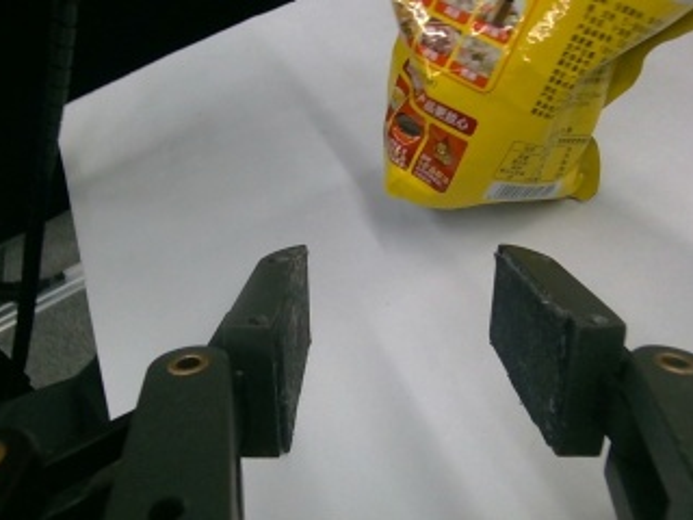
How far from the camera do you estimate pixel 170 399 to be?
0.063 metres

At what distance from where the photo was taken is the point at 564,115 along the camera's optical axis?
173 mm

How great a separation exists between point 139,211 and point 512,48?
226 mm

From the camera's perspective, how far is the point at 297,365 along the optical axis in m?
0.090

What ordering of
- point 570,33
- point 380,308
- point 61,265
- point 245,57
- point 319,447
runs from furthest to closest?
1. point 61,265
2. point 245,57
3. point 380,308
4. point 319,447
5. point 570,33

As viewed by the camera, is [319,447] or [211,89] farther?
[211,89]

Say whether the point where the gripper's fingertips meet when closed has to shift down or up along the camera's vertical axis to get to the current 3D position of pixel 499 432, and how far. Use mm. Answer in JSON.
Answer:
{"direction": "down", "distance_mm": 55}

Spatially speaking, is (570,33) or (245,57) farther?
(245,57)

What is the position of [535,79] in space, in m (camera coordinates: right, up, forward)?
(0.066, 0.063, 0.159)

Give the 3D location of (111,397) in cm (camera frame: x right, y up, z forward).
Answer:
(-10.5, -6.2, 21.5)

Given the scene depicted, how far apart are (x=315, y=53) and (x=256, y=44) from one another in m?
0.059

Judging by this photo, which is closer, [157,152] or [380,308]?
[380,308]

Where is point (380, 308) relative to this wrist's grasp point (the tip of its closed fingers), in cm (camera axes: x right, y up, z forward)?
(0.2, -1.5, 9.5)

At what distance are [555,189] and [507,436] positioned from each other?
108 mm

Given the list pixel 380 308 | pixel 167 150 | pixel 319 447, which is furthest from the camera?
pixel 167 150

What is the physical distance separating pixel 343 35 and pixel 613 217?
0.241 meters

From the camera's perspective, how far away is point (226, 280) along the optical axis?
0.783 ft

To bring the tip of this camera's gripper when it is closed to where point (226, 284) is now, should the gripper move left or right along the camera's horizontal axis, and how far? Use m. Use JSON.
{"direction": "left", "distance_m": 0.073}

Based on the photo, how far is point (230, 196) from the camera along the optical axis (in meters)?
0.275

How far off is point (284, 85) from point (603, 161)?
0.691 ft

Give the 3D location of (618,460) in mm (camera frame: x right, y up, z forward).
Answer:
(40, -30, 68)

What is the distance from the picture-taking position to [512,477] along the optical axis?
155mm

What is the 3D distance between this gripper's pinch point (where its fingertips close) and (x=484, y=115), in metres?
0.089

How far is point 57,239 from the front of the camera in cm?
124.3

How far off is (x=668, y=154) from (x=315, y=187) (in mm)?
177

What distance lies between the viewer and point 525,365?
0.281 ft

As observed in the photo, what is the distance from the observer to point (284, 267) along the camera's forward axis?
95 mm
